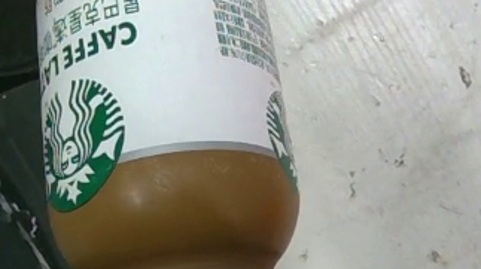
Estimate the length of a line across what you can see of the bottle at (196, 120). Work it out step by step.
Physical span: about 4.7 cm
Endpoints: (44, 136), (284, 112)
Span in the image = sqrt((284 - 44)^2 + (136 - 112)^2) = 241 px
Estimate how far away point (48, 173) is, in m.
0.13
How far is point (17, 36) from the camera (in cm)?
17.3
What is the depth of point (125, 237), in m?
0.11
